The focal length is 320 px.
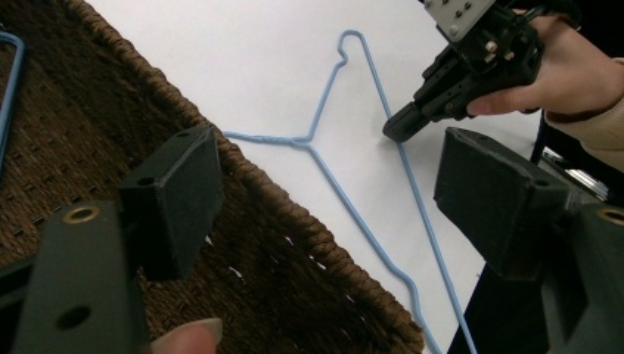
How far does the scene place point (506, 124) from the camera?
0.420m

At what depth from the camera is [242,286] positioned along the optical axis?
205 millimetres

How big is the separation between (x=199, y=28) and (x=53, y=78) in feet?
0.495

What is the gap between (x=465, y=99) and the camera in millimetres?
266

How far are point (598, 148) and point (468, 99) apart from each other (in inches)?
5.31

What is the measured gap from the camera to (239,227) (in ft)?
0.512

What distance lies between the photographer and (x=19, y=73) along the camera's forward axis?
0.812ft

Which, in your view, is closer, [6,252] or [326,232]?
[326,232]

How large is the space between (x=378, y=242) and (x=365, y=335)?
0.466 ft

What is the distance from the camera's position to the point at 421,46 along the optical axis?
18.51 inches

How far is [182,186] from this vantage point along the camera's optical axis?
0.082m

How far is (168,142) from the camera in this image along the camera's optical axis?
0.305 feet

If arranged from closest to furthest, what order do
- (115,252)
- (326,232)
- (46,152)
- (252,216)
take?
(115,252) < (326,232) < (252,216) < (46,152)

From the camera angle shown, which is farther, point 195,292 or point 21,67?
point 21,67

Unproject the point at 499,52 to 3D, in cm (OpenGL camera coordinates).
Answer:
(13.2, 8.8, -22.4)

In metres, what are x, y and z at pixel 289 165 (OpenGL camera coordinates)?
(-0.019, 0.010, -0.281)

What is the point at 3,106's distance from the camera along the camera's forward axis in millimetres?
224

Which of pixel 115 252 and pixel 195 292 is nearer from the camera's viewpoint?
pixel 115 252

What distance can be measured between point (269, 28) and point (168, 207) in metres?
0.360

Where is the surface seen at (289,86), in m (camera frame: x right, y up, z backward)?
(-0.023, 0.096, -0.338)

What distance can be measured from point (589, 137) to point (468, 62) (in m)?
0.134

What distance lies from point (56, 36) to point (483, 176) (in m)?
0.239

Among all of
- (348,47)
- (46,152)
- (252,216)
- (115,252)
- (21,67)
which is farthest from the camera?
(348,47)
